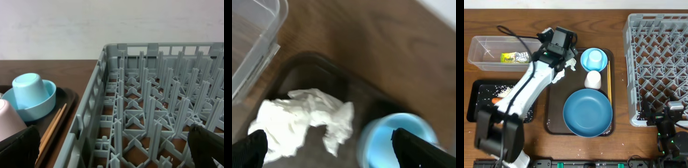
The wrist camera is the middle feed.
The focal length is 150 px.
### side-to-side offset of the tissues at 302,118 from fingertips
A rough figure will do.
Left: 3 centimeters

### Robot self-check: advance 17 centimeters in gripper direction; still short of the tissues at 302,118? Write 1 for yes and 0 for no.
0

